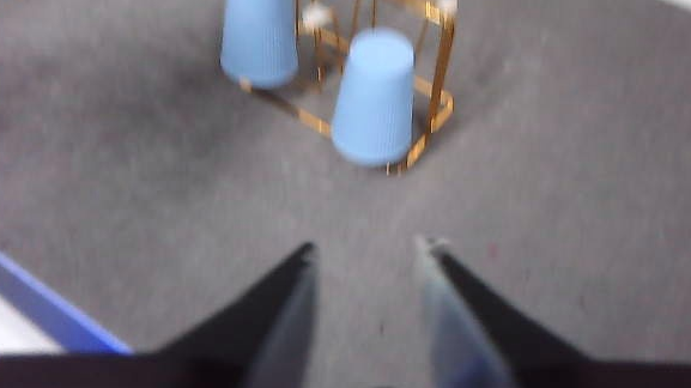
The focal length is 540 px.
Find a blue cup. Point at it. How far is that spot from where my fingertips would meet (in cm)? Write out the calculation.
Where the fingertips would meet: at (376, 254), depth ≈ 13.4 cm
Blue cup: at (260, 55), depth ≈ 53.0 cm
Ahead = object depth - fingertip depth = 53.0 - 13.4 = 39.6 cm
Right of the fingertips ≈ -11.5 cm
Down from the fingertips ≈ -11.9 cm
Straight-line distance = √(ahead² + right² + down²) = √(39.6² + (-11.5)² + (-11.9)²) = 42.9 cm
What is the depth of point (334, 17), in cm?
69.1
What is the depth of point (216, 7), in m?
0.692
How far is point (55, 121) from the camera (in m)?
0.567
